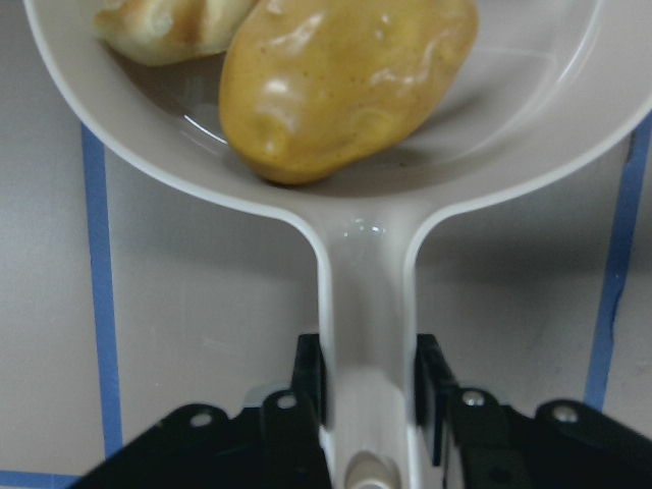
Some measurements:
- Which object lies further away from the lens, point x=409, y=459 or point x=582, y=70?
- point x=582, y=70
- How much distance separates the camera from point x=137, y=187? No need to be exact.
- 216 millimeters
- depth from camera for point x=57, y=187
No need to be exact.
- 217 millimeters
- In this picture, how far from the camera is point x=429, y=143? No need to be exact.
- 202 millimeters
